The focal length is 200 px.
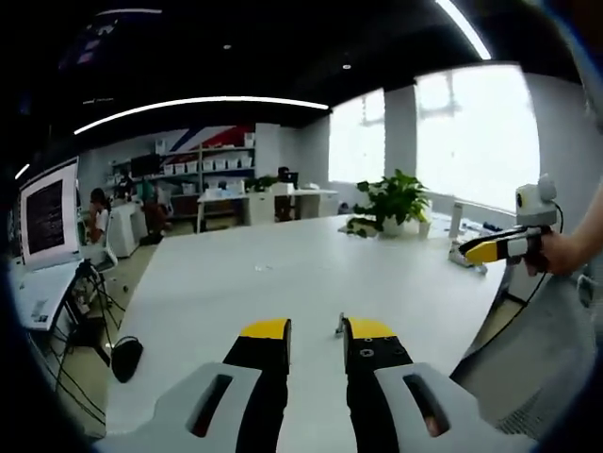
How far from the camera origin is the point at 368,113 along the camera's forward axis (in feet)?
10.017

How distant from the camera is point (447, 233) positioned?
111.1 centimetres

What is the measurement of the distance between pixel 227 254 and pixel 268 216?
242.6cm

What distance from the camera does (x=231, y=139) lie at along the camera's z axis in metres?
4.841

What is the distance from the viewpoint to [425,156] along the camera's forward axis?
2.252 m

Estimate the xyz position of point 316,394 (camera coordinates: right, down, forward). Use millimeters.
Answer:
(3, 257, 237)

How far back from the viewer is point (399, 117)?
2.391 meters

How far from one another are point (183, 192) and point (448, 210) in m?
5.668

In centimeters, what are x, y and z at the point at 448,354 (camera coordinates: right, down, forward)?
(27.0, 25.0, 27.8)

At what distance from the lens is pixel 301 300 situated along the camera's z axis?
1.628 ft

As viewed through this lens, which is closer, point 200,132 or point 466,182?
point 466,182

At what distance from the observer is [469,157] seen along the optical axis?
1.712m

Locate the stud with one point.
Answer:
(339, 324)

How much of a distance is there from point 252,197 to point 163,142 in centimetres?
383.5

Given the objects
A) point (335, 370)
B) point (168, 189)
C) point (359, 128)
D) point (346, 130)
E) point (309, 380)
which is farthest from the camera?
point (168, 189)

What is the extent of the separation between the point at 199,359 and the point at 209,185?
5.291 meters

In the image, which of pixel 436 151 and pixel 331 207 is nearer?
pixel 436 151

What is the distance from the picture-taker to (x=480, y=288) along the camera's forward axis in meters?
0.482
